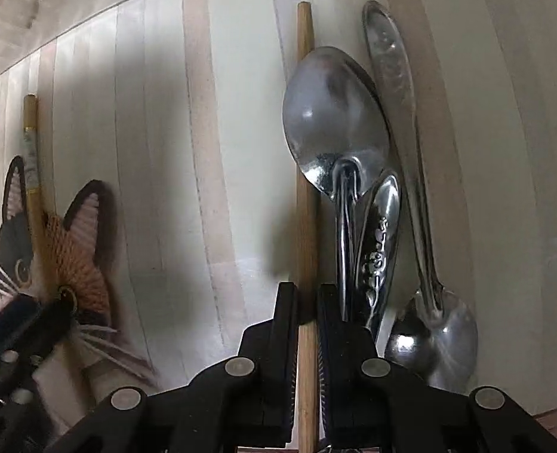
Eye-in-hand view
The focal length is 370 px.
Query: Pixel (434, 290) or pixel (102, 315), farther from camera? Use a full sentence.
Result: Of pixel (434, 290) and pixel (102, 315), the one with the larger depth is pixel (102, 315).
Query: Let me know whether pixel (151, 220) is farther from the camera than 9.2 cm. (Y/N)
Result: Y
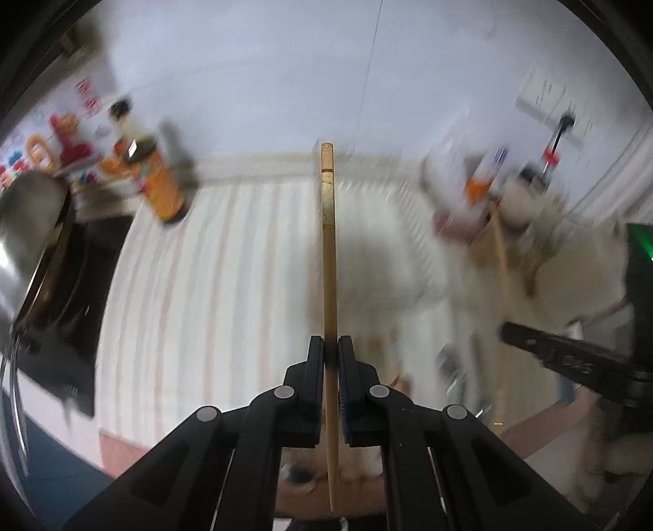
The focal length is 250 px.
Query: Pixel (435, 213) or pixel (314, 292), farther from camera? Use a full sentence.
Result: Of pixel (435, 213) and pixel (314, 292), the one with the larger depth is pixel (435, 213).
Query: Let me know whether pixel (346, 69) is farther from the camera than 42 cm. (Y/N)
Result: N
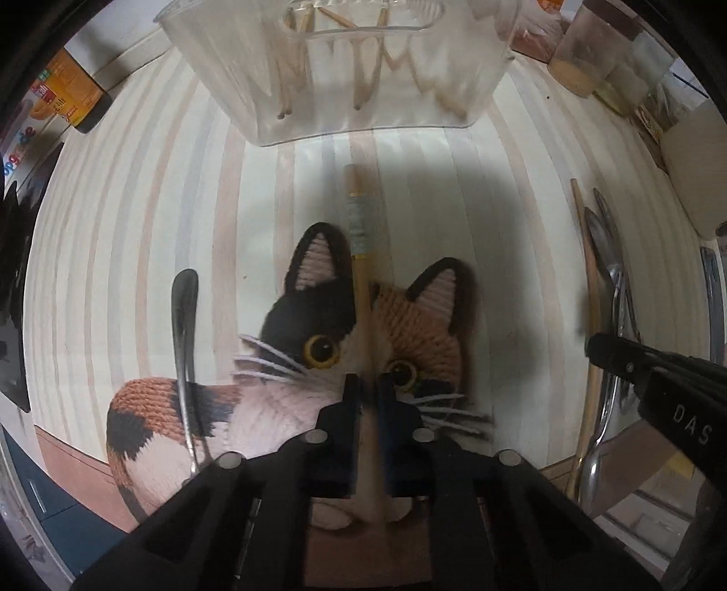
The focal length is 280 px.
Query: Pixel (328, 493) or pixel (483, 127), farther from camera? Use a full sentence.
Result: Of pixel (328, 493) and pixel (483, 127), the one with the larger depth is pixel (483, 127).
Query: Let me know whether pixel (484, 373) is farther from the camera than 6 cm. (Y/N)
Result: Y
